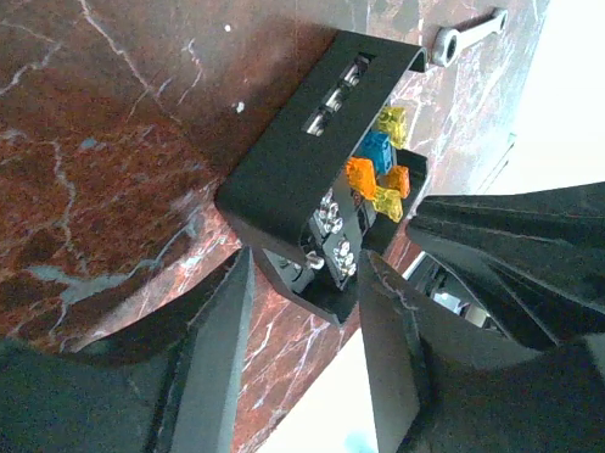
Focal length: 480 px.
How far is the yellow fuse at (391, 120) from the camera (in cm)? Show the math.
Physical size: about 1.3 cm
Edge pixels: (391, 107), (391, 141)
Size in the image = 141 - 107 = 34 px
Depth = focal length * physical size / size in the image = 480 * 1.3 / 34 = 18.4 cm
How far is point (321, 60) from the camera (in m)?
0.17
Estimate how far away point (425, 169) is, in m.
0.22
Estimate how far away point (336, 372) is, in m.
0.34
